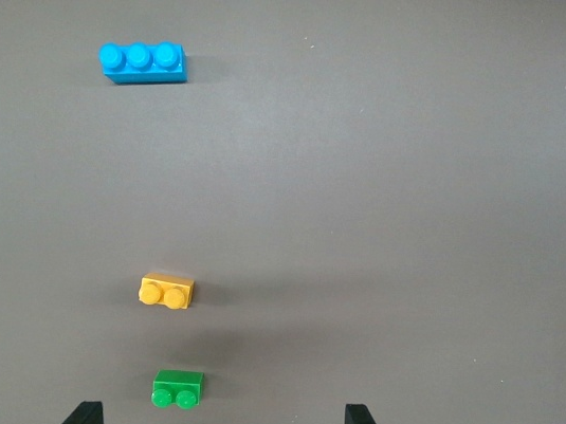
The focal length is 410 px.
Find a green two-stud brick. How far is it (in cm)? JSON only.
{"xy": [179, 386], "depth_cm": 54.7}
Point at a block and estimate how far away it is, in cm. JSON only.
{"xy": [132, 63], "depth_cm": 47.4}
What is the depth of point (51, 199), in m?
0.545
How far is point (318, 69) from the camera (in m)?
0.519
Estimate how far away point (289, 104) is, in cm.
52.6
